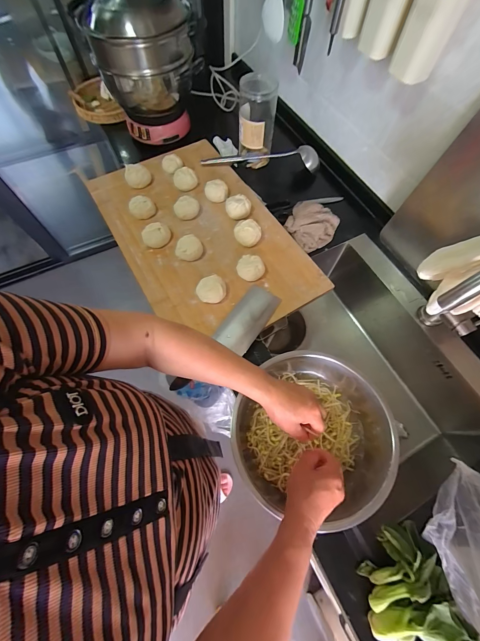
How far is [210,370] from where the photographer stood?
36.3cm

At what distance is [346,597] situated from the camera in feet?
1.386

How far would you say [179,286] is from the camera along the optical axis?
61.8 cm

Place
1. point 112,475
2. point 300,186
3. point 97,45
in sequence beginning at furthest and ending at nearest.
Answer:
point 300,186 > point 97,45 > point 112,475

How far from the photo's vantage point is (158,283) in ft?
2.065

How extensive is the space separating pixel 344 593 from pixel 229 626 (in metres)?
0.277

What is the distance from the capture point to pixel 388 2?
48.3 cm

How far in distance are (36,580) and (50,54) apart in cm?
162.8

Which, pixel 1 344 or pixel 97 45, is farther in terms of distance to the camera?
pixel 97 45

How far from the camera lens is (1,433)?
0.172m

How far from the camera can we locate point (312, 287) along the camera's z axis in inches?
24.52

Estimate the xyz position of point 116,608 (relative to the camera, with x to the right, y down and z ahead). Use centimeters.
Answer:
(-9.3, 21.8, 19.8)

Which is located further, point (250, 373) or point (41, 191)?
point (41, 191)

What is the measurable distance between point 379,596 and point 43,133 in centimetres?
307.9

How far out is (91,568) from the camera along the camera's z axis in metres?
0.193

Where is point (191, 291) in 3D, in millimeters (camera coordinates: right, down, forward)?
(-113, -68, 611)

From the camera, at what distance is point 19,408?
0.192m

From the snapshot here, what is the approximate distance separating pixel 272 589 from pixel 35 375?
0.319 m

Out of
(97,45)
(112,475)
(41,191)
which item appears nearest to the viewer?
(112,475)

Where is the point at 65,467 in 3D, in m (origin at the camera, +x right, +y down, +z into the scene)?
(-0.132, 0.111, 0.198)

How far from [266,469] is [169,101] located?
985 mm

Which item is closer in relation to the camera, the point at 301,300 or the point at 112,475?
the point at 112,475

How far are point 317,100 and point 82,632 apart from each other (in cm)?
107.6
